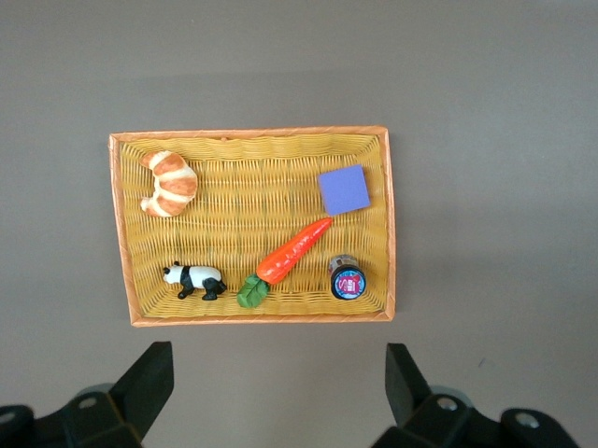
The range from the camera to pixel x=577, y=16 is 54.5 centimetres.
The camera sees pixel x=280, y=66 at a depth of 55.3 centimetres.
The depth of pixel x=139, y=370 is 12.7 centimetres.
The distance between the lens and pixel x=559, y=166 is 57.2 centimetres.
